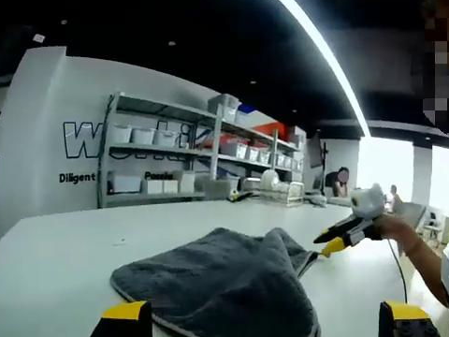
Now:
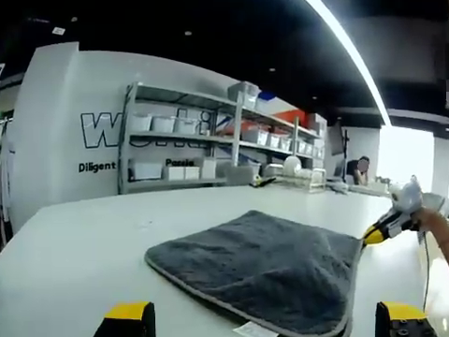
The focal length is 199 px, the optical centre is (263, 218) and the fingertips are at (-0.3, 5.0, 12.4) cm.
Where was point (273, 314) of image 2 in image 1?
out of view
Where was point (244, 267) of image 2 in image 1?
[209, 290]
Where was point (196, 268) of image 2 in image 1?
[160, 292]
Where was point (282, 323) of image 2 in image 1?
out of view
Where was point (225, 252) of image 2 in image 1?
[190, 274]
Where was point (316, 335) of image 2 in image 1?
out of view
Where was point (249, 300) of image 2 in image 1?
[213, 327]
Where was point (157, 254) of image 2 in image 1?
[122, 277]
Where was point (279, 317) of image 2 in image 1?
out of view
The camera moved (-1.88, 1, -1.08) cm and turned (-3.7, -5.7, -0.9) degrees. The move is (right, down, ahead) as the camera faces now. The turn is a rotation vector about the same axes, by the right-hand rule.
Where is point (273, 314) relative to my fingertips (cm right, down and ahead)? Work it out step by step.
Same point in image 1: out of view, so can't triangulate
Depth by eye ≈ 18.3 cm
Right of the camera ≈ 1.0 cm
Down from the camera ≈ 9.6 cm
Offset = (right, down, depth) − fingertips = (1.0, 9.6, 18.3) − (-0.3, 5.0, 12.4) = (1.3, 4.6, 5.9) cm
Between the fingers? no
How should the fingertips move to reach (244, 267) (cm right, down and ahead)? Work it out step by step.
Same point in image 1: (209, 290)
Lens distortion: too large to triangulate
Depth by eye ≈ 27.4 cm
Right of the camera ≈ -2.7 cm
Down from the camera ≈ 7.0 cm
Offset = (right, down, depth) − fingertips = (-2.7, 7.0, 27.4) − (-0.3, 5.0, 12.4) = (-2.4, 2.0, 15.0) cm
Between the fingers? no
